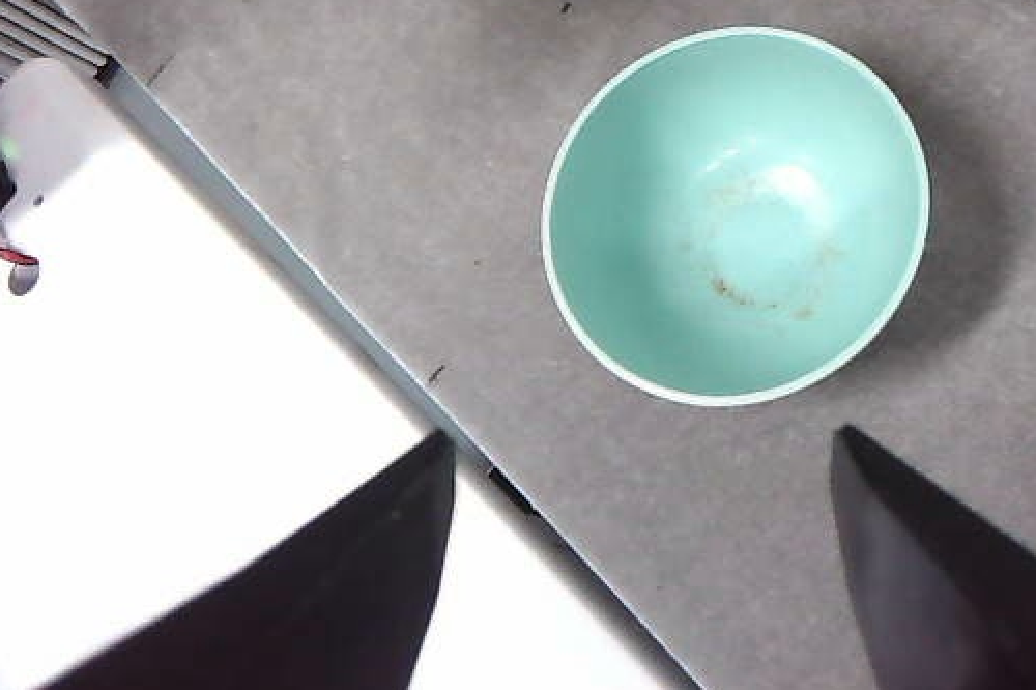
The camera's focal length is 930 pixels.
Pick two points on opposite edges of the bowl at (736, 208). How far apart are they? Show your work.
Physical size ~ 12.3 cm
Edges: (543, 216), (927, 216)
Size in the image = 927 - 543 = 384 px
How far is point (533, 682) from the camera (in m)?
0.317
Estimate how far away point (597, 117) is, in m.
0.317
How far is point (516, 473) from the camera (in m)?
0.341
